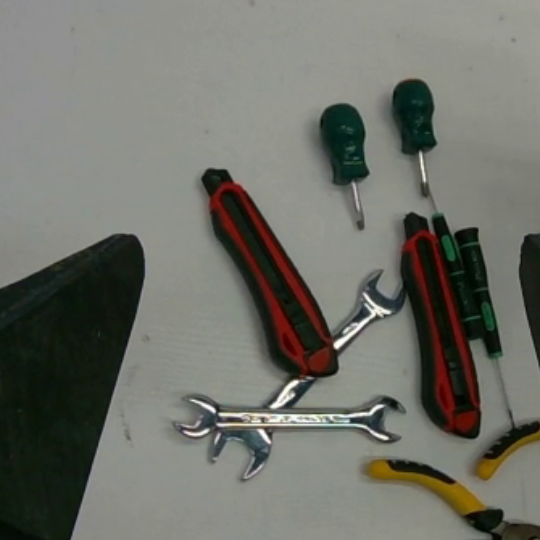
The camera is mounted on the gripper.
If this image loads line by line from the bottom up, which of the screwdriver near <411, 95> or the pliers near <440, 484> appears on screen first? The pliers
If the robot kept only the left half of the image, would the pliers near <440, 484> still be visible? No
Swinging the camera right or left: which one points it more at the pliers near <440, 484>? Right
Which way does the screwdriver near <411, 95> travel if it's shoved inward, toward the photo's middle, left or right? Left
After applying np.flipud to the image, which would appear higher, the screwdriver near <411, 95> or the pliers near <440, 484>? The pliers
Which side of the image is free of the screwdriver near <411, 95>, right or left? Left
